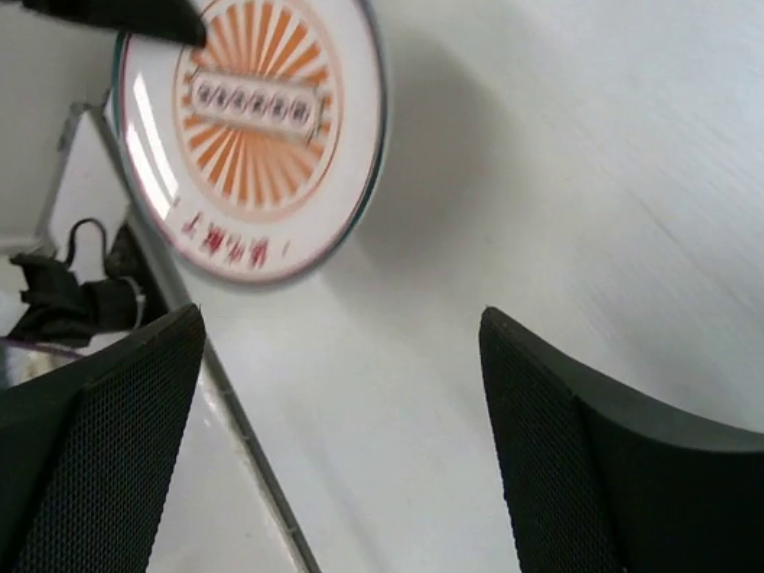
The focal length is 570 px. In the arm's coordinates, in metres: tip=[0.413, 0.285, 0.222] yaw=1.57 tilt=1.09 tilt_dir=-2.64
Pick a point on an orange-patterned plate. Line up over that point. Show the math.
Orange-patterned plate: pixel (252, 134)
Where the gripper would land: (616, 289)
Gap right in the picture ≈ -0.134 m
Gap up in the picture ≈ 0.078 m
Picture right, in the arm's axes = (cos(yaw), sin(yaw)) = (cos(1.57), sin(1.57)) = (0.001, 1.000)
Picture up, in the arm's axes = (-sin(yaw), cos(yaw)) = (-1.000, 0.001)
Move = gap right * picture right + gap up * picture up = -0.134 * (0.001, 1.000) + 0.078 * (-1.000, 0.001) = (-0.078, -0.134) m
Target = tip + move = (0.413, 0.285) + (-0.078, -0.134) = (0.335, 0.151) m
Distance to move = sqrt((-0.078)^2 + (-0.134)^2) = 0.155 m
Lined up before moving (within 0.02 m)? 0.155 >= 0.02, so no
